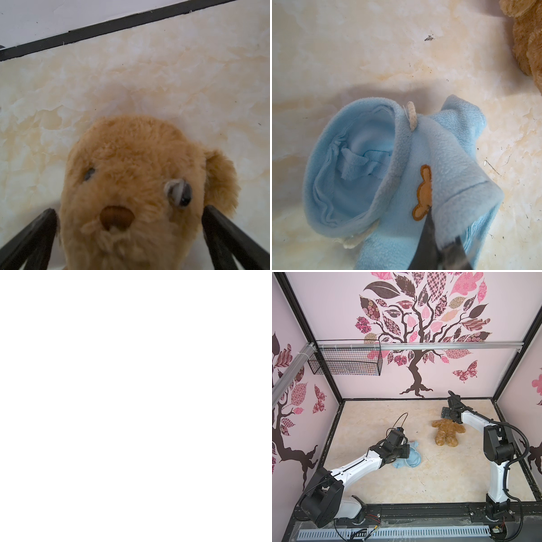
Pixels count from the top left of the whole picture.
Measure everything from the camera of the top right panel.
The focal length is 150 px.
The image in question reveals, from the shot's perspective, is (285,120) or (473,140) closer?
(473,140)

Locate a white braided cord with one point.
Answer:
[412,117]

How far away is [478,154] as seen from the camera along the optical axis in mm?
196

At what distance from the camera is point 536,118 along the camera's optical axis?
21.8cm

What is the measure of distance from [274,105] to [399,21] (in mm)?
160

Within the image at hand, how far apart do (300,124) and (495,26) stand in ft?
0.978

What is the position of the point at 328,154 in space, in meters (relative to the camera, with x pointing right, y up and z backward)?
(-0.065, -0.015, -0.148)

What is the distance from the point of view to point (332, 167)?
0.150m

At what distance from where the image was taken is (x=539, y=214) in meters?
0.202

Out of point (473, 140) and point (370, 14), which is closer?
point (473, 140)

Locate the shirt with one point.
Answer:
[453, 152]

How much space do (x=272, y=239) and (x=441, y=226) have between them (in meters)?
0.166

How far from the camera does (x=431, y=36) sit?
202mm

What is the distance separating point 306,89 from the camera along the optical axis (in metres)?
0.176

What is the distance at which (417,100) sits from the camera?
0.625 ft

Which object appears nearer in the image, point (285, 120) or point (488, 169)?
point (285, 120)

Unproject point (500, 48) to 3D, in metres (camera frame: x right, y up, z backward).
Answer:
(0.154, 0.134, -0.219)

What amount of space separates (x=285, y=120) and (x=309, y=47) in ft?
0.244

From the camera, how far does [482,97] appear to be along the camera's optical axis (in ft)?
0.672
